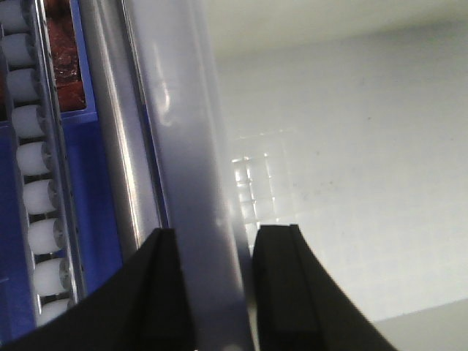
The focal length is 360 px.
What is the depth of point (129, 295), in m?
0.077
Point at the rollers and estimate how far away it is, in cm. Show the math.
Position in the image: (30, 157)
Edges: (17, 163), (57, 158)
Size in pixels = √((57 - 17)² + (163 - 158)²) = 40 px
Real size ≈ 3.7 cm
Distance = focal length × real size / size in pixels = 360 × 3.7 / 40 = 33.3 cm
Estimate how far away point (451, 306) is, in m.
0.306
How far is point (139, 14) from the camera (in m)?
0.085
